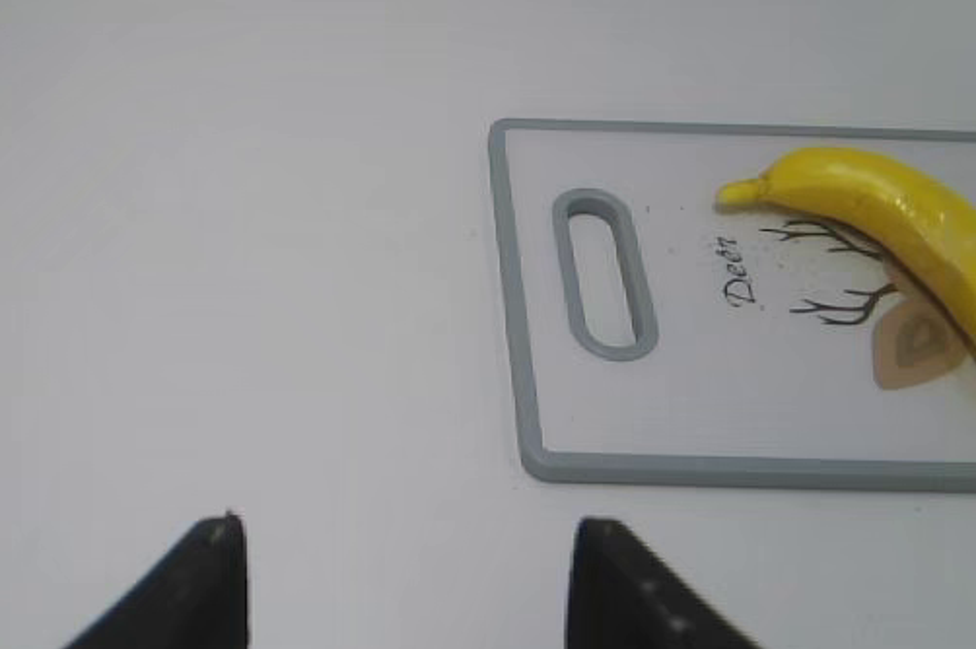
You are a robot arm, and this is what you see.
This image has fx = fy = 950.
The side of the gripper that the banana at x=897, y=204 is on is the right.
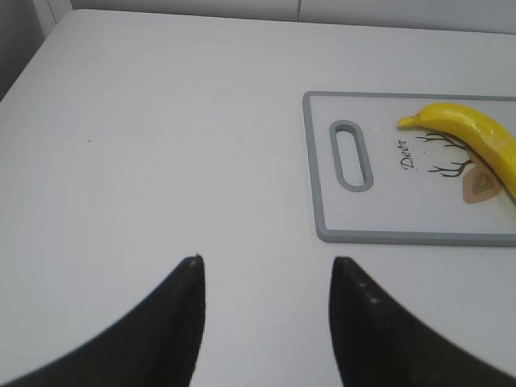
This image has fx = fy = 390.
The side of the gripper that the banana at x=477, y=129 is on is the right.
